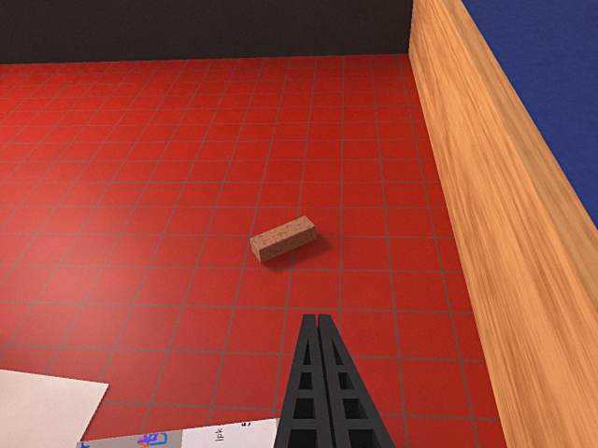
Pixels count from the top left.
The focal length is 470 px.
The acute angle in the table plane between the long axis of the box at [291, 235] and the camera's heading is 63 degrees.
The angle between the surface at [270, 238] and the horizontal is 1 degree.
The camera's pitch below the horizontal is 41 degrees.
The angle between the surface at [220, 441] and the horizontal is 0 degrees.
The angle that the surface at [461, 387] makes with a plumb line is 90 degrees.
